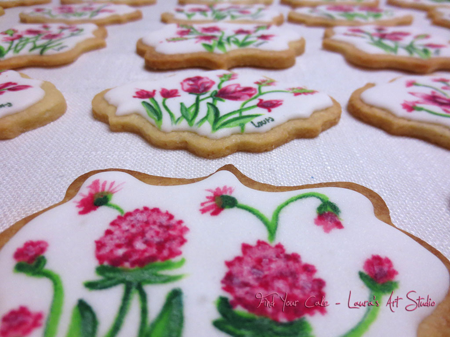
1. Tell me if the decorated cookie seen at (x=216, y=112) is beyond 14 inches from the camera. Reply YES or NO.
NO
2. what depth is pixel (x=126, y=269) at
Report lengths in inches.
Depth: 5.3 inches.
3. Would pixel (x=419, y=44) be farther from the viewpoint than pixel (x=426, y=185)? Reply YES or NO.
YES
4. distance from camera to pixel (x=351, y=195) (inches)?
Roughly 6.1 inches from the viewpoint.
5. I'm wondering how far pixel (x=351, y=195) is from the decorated cookie seen at (x=216, y=112). Report lengths in inches.
2.3 inches
